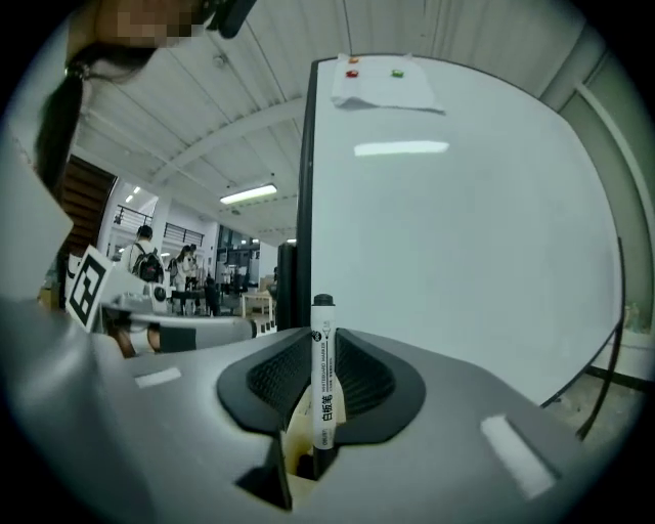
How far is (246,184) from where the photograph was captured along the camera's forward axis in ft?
8.092

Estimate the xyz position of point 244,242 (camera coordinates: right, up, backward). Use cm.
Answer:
(-229.6, 45.8, -388.5)

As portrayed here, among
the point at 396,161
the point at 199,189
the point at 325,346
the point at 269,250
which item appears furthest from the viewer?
the point at 269,250

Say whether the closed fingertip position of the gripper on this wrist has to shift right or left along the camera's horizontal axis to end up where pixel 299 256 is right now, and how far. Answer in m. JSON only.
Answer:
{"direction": "left", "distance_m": 0.027}

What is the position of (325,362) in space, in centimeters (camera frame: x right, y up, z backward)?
(-0.2, -7.4, -9.7)

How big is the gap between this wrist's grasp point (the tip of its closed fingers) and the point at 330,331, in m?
0.011

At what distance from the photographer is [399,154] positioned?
0.173 metres

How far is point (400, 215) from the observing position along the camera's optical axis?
165 millimetres

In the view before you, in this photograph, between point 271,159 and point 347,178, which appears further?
point 271,159

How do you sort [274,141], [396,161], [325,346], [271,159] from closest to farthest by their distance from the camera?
[325,346] < [396,161] < [274,141] < [271,159]

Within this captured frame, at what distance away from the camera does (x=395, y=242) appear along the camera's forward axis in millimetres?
163

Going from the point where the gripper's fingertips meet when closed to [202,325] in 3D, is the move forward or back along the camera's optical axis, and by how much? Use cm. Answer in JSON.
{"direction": "back", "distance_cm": 2.0}

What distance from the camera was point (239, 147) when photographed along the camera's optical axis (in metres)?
1.647

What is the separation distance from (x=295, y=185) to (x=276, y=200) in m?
0.638

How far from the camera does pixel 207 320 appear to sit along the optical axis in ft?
0.304

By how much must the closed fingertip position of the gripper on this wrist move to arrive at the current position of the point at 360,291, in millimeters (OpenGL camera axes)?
(42, 18, -58)

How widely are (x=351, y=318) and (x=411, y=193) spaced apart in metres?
0.163

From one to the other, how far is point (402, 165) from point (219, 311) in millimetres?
3011

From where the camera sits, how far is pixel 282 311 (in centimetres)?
16.9

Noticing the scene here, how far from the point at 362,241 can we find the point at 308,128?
21.0 centimetres

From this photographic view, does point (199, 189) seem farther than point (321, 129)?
Yes

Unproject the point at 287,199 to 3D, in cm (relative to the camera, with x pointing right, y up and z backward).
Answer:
(-87.0, 125.7, -306.6)

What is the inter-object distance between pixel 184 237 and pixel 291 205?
336.4 cm

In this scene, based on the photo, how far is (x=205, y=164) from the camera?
1.792m

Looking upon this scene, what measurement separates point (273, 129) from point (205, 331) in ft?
7.107

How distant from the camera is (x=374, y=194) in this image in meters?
0.174
